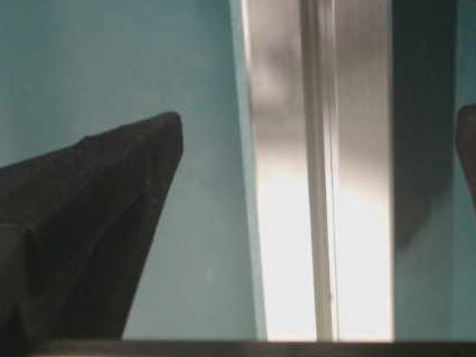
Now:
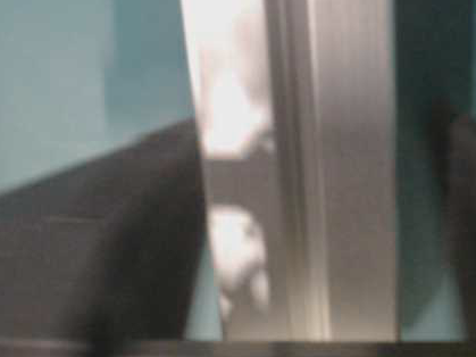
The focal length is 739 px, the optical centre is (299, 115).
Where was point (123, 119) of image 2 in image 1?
[170, 68]
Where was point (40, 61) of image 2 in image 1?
[104, 19]
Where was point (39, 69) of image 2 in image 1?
[103, 26]
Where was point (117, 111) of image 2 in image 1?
[165, 62]
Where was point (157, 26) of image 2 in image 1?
out of view
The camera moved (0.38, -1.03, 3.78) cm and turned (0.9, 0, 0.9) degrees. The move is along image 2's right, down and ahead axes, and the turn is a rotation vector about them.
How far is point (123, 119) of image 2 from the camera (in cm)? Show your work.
Same point in image 1: (170, 68)
Lens distortion: small
Without the rotation = (170, 68) rotated by (-0.9, 0, -0.9) degrees = (169, 82)
Parallax in x = 169 - 123 = 46 px
Pixels from centre = 169 - 299 = -130 px
Depth = (focal length * move right - pixels from centre * move ahead) / parallax = (739 * 0.38 - (-130) * 3.78) / 46 = (280.82 - (-491.4)) / 46 = 772.22 / 46 = 16.8 cm
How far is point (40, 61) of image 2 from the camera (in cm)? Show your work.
Same point in image 1: (104, 19)
Lens distortion: small
Without the rotation = (104, 19) rotated by (-0.9, 0, -0.9) degrees = (103, 34)
Parallax in x = 103 - 40 = 63 px
Pixels from centre = 103 - 299 = -196 px
Depth = (focal length * move right - pixels from centre * move ahead) / parallax = (739 * 0.38 - (-196) * 3.78) / 63 = (280.82 - (-740.88)) / 63 = 1021.7 / 63 = 16.2 cm
